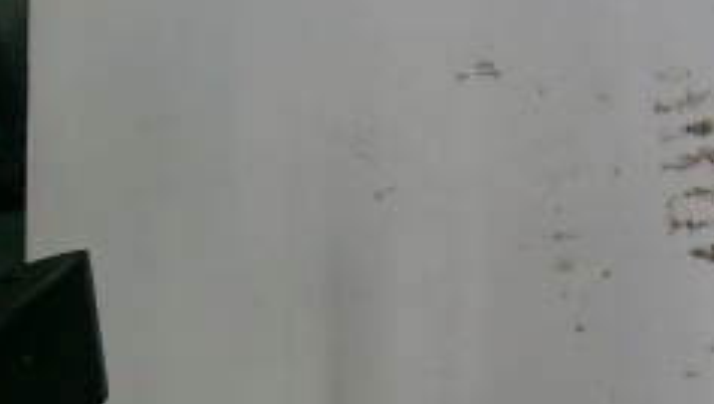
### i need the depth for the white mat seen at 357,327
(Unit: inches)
8.7 in

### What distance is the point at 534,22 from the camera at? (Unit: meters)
0.243 m

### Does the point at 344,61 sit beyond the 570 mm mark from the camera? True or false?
False

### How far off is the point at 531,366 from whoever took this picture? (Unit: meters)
0.220 m

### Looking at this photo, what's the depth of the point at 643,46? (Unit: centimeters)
24.3 cm

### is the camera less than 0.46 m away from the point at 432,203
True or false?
True

